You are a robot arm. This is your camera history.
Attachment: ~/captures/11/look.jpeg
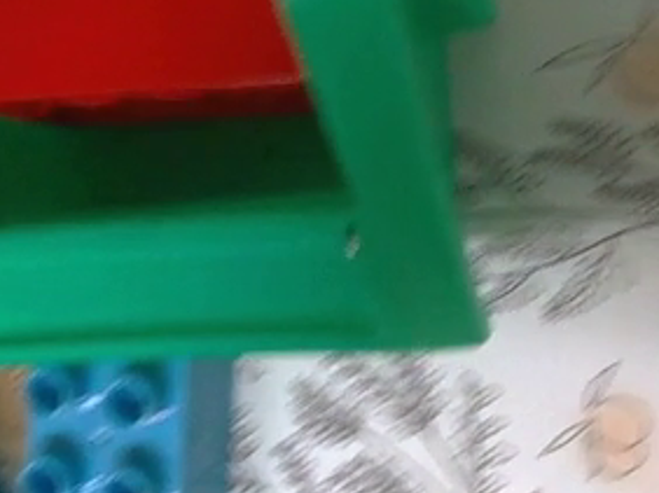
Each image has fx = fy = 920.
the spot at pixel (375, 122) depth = 0.100 m
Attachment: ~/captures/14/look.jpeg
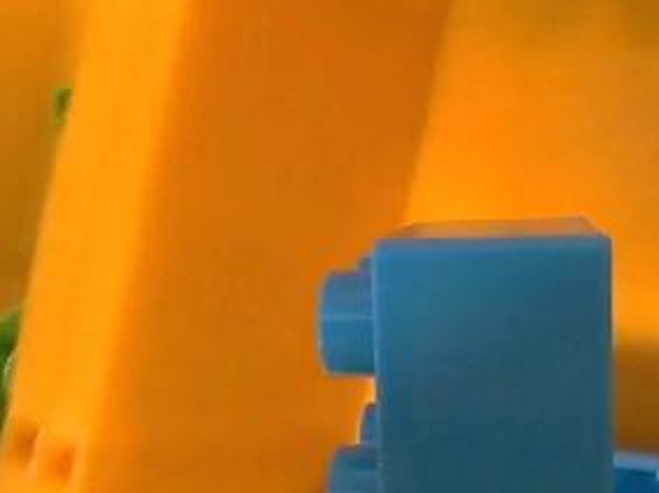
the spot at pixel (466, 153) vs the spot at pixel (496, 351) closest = The spot at pixel (496, 351)
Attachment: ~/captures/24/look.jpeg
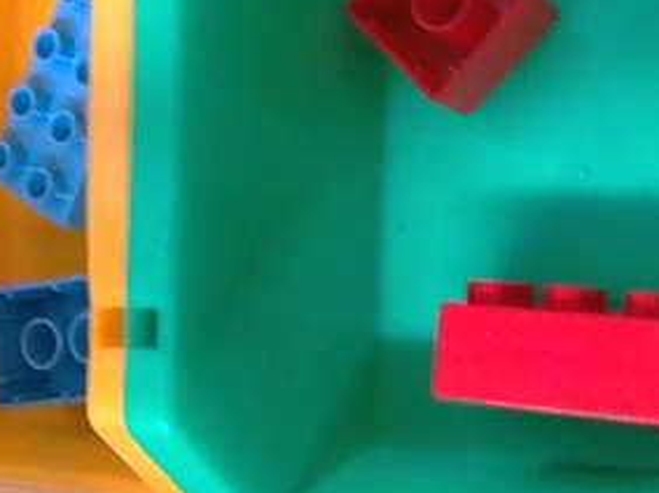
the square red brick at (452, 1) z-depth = 0.195 m
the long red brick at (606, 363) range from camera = 0.161 m
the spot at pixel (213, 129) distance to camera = 0.166 m
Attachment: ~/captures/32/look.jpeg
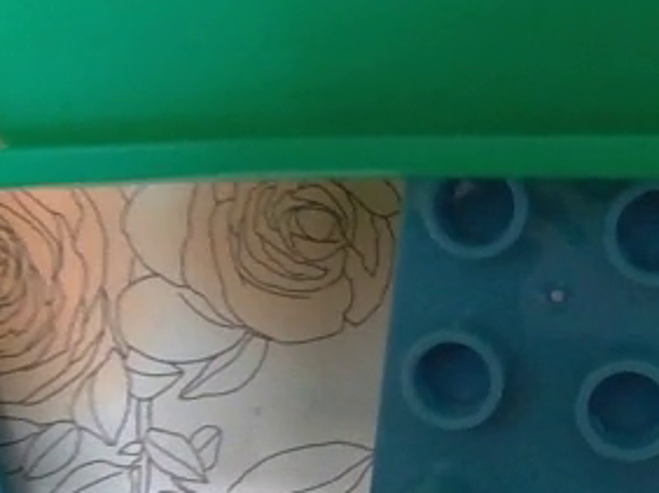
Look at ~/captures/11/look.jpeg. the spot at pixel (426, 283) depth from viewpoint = 0.121 m
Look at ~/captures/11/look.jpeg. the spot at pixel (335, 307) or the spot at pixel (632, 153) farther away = The spot at pixel (632, 153)
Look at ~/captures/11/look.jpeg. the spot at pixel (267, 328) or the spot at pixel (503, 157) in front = The spot at pixel (267, 328)
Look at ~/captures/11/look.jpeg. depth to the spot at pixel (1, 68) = 0.153 m
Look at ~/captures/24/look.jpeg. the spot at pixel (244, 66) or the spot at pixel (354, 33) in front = The spot at pixel (244, 66)
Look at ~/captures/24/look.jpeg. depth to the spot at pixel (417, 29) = 0.199 m
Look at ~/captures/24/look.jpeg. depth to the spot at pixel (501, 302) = 0.175 m
